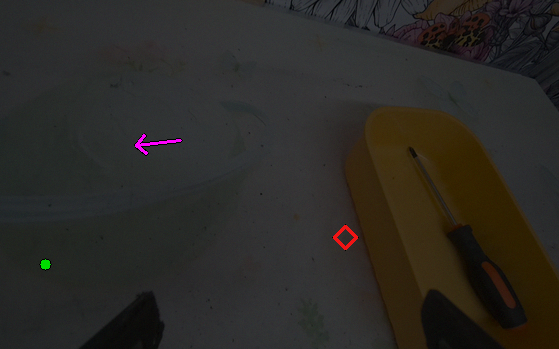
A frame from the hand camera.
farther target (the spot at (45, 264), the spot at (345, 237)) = the spot at (345, 237)
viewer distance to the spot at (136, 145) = 25.2 cm
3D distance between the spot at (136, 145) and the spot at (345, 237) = 21.5 cm
